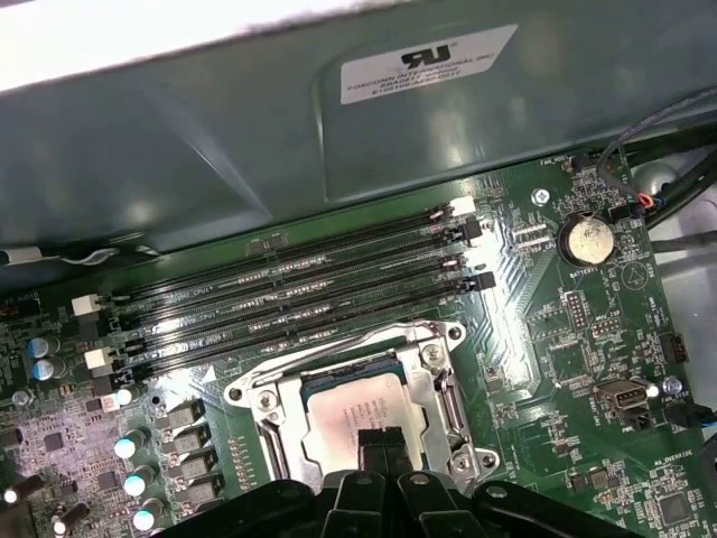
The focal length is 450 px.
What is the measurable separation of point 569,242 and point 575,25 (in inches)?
4.91

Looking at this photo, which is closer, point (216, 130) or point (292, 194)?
point (216, 130)

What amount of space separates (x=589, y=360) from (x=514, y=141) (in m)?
0.102

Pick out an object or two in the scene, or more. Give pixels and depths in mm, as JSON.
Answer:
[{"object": "cpu", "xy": [346, 410], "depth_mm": 176}]

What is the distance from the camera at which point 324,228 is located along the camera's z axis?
0.607ft

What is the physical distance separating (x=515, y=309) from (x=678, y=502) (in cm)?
11.1

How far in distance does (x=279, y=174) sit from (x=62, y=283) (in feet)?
0.397

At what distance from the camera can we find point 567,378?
19.1cm

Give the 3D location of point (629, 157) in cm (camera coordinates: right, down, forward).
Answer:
(13.1, -5.6, 21.1)

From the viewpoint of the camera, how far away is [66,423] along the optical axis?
177 mm

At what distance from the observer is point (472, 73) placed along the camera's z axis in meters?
0.086

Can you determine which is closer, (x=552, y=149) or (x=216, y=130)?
(x=216, y=130)

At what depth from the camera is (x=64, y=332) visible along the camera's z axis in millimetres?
179

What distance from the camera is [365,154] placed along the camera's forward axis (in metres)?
0.121

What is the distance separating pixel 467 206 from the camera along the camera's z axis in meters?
0.172

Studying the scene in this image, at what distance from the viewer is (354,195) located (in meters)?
0.169

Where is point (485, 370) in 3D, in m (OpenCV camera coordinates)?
(0.055, 0.041, 0.188)

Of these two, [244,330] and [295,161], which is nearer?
[295,161]
